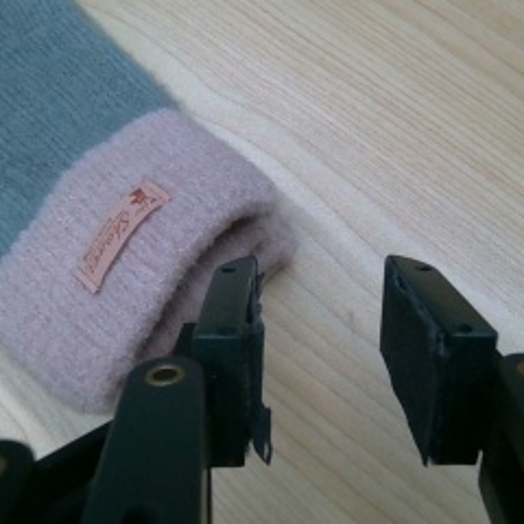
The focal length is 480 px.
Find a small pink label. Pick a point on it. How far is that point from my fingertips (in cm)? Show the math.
Where the fingertips would meet: pixel (318, 298), depth ≈ 11.2 cm
Small pink label: pixel (147, 197), depth ≈ 12.1 cm
Forward = object depth - fingertip depth = 12.1 - 11.2 = 0.9 cm
Right of the fingertips ≈ -4.3 cm
Down from the fingertips ≈ -2.5 cm
Distance = √(forward² + right² + down²) = √(0.9² + (-4.3)² + (-2.5)²) = 5.1 cm
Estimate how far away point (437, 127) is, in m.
0.181
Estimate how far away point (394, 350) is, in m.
0.098
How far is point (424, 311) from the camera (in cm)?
8.1
